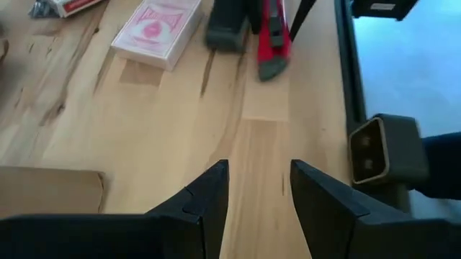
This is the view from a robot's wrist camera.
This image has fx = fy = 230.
The left/right gap between the gripper fingers and the box @ (153, 39) measures 99 millimetres left.
The distance from the camera to the box @ (153, 39) is 257 millimetres.
To point straight at the box @ (153, 39), the robot's hand shifts in its camera picture up.
